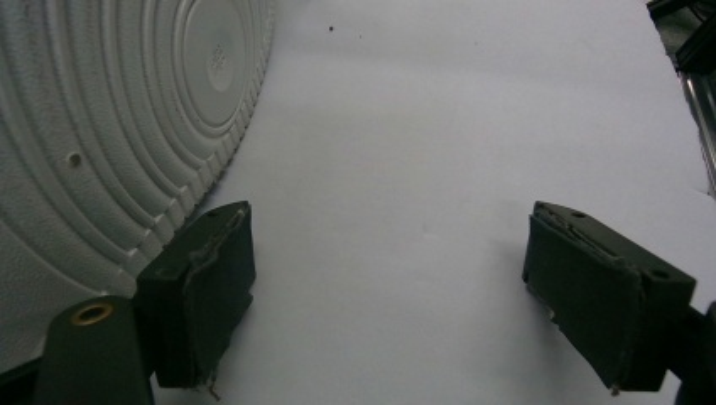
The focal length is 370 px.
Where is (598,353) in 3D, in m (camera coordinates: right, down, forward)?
(0.045, 0.028, 0.067)

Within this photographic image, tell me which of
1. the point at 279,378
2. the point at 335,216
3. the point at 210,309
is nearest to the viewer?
the point at 210,309

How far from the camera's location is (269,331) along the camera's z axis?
3.62 inches

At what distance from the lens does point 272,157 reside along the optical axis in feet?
0.41

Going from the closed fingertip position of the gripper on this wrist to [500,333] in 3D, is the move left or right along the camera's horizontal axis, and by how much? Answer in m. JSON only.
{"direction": "right", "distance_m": 0.029}

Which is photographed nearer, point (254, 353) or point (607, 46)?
point (254, 353)

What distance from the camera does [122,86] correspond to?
72 mm

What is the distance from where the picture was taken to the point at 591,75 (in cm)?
14.3

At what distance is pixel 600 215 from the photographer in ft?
0.36

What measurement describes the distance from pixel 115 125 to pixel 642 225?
0.466 ft

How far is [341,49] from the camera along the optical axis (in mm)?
152

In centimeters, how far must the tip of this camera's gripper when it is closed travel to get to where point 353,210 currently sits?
1.1

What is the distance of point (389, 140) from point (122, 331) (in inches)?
3.82

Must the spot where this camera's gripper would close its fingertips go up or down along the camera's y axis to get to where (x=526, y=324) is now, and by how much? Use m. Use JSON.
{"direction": "down", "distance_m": 0.025}

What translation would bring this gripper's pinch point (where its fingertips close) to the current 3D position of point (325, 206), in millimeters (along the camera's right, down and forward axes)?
(-19, -5, 4)

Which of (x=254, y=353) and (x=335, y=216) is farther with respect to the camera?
(x=335, y=216)

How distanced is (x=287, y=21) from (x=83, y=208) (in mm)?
125

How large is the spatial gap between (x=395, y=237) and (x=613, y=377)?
0.05 m

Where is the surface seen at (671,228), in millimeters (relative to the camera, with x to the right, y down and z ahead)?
(95, 8, 110)

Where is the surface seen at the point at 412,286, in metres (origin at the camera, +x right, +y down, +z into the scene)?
(0.014, 0.021, 0.091)

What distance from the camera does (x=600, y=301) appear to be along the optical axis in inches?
2.61

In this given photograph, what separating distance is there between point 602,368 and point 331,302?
0.06 m

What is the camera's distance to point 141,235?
0.279ft

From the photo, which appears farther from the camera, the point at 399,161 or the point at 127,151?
the point at 399,161

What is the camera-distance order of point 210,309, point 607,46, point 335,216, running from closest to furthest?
point 210,309 < point 335,216 < point 607,46

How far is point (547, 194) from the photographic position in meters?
0.11

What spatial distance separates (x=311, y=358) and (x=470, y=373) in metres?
0.04
